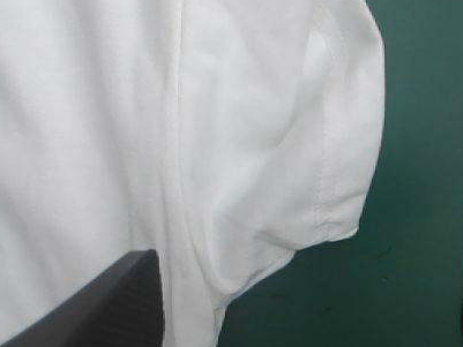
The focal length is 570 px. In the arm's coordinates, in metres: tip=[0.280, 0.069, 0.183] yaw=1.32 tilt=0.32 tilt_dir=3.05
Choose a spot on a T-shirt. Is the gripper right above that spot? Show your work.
T-shirt: pixel (74, 63)
Where the gripper would land: (317, 222)
Offset right in the picture ≈ -0.093 m
Offset up in the picture ≈ 0.055 m
Picture right, in the arm's axes = (cos(yaw), sin(yaw)) = (cos(1.32), sin(1.32)) = (0.248, 0.969)
Picture up, in the arm's axes = (-sin(yaw), cos(yaw)) = (-0.969, 0.248)
Move = offset right × picture right + offset up × picture up = -0.093 × (0.248, 0.969) + 0.055 × (-0.969, 0.248) = (-0.076, -0.076) m
New position = tip + move = (0.280, 0.069) + (-0.076, -0.076) = (0.204, -0.007) m
Distance to move = √((-0.076)² + (-0.076)²) = 0.107 m
Lined up (within 0.02 m)? 0.107 ≥ 0.02, so no
